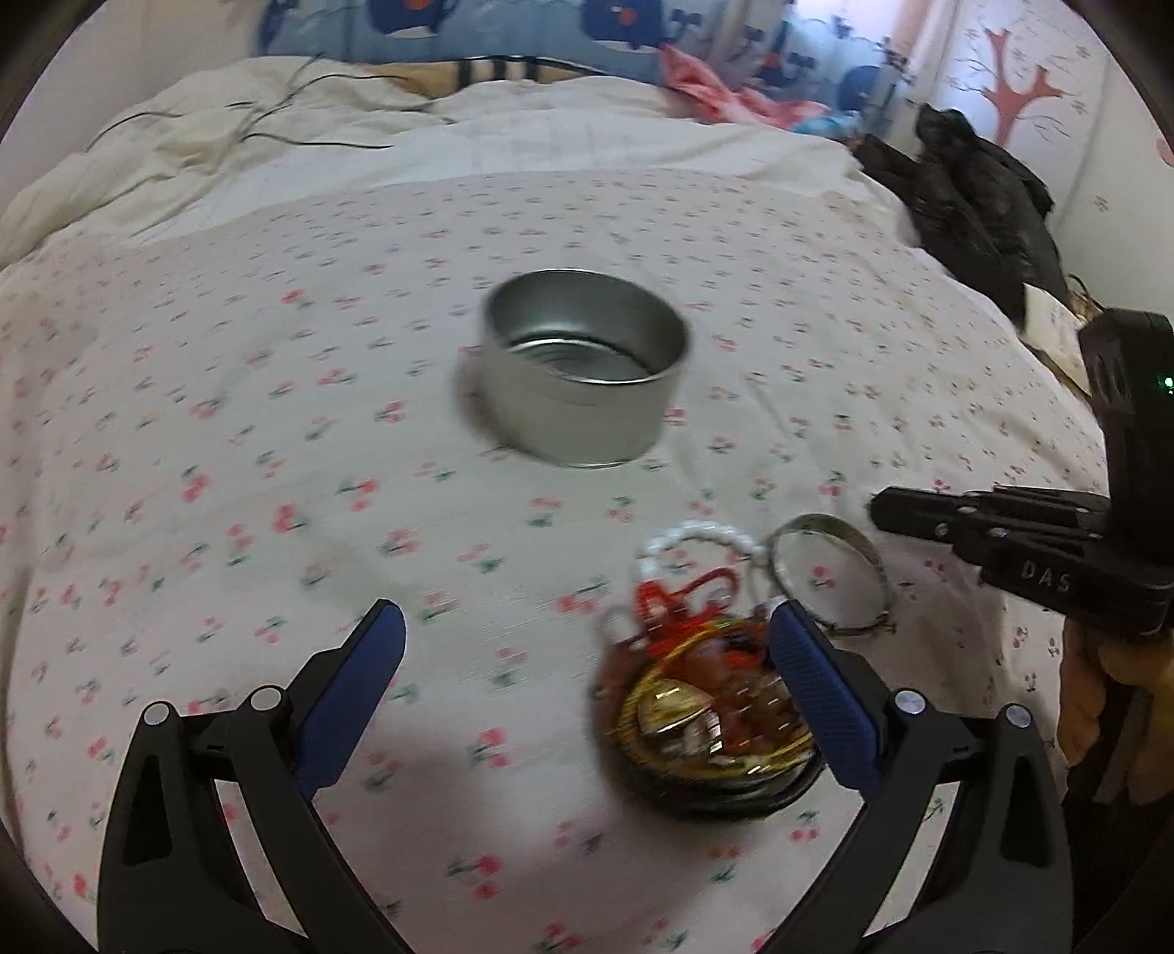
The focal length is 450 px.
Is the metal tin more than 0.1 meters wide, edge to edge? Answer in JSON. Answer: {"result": false}
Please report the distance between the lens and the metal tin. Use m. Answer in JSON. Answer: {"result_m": 0.24}
